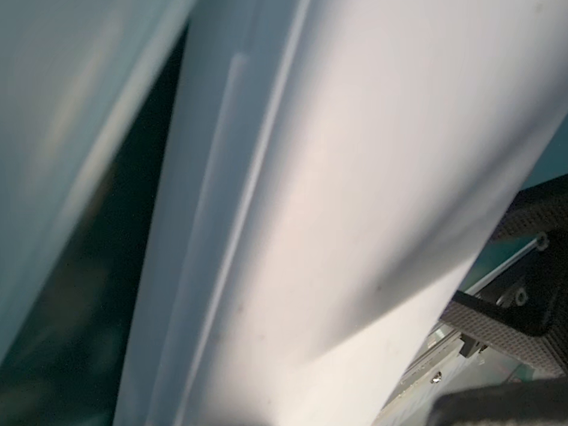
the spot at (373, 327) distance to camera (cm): 11.0
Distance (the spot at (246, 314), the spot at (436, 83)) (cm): 4.6
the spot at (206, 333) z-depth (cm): 7.0
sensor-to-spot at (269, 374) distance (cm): 8.8
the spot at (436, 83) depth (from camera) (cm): 6.6
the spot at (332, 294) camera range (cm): 8.8
